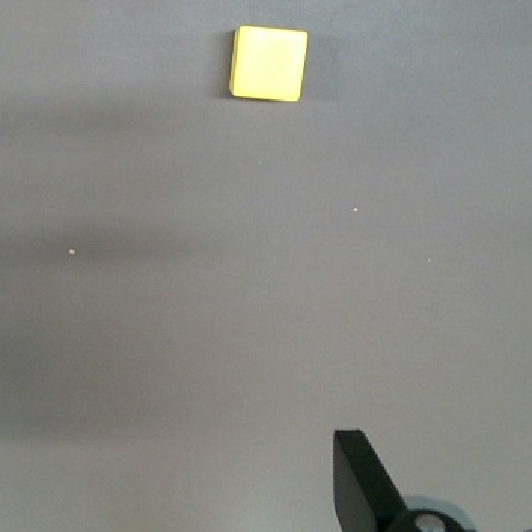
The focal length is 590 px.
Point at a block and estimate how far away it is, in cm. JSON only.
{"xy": [269, 65], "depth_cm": 42.0}
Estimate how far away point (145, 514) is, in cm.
58.5
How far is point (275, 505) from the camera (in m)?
0.58
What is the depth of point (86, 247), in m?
0.50
